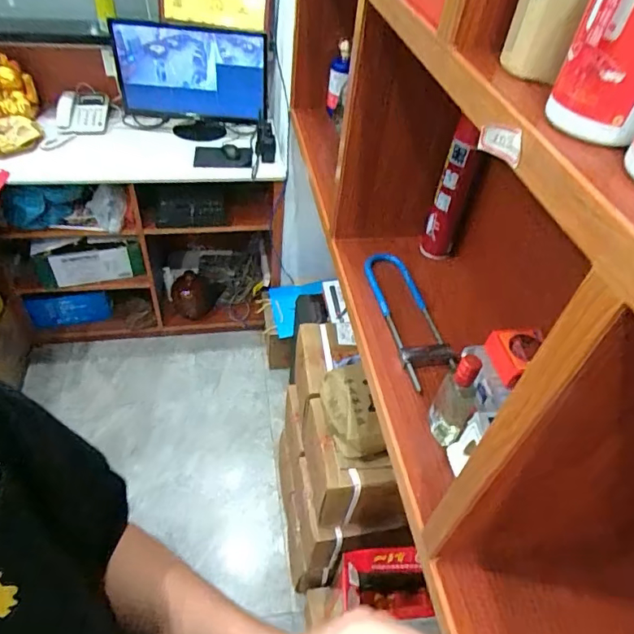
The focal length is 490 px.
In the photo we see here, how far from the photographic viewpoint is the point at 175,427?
1.894 meters

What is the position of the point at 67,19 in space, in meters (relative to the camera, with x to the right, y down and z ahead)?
(-0.791, -0.940, 1.550)

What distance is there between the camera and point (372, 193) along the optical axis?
1.057 metres

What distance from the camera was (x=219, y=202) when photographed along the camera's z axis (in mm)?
1721

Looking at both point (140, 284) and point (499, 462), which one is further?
point (140, 284)

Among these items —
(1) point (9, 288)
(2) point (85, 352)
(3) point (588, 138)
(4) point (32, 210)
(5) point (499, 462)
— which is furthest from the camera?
(2) point (85, 352)

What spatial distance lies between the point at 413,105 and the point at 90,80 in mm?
1459

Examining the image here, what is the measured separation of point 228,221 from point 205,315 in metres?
0.565

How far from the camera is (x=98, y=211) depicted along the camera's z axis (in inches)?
67.98

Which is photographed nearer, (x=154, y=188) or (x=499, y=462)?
(x=499, y=462)

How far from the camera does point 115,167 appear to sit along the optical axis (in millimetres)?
1731

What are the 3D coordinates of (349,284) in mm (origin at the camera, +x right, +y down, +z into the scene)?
(65, -63, 968)

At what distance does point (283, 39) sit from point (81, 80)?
0.767m

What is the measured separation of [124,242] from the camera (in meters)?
1.788

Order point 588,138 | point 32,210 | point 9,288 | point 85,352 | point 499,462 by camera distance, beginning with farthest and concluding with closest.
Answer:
point 85,352 → point 9,288 → point 32,210 → point 499,462 → point 588,138

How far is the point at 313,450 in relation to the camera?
114.3 centimetres

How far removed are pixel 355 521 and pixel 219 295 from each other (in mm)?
1369

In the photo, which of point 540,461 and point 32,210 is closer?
point 540,461

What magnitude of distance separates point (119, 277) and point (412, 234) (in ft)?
4.196

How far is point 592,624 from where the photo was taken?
58.0 centimetres

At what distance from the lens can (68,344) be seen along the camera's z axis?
6.920 ft

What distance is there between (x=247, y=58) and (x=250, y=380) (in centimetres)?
120.7

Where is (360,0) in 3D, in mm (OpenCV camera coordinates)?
(67, -485, 751)
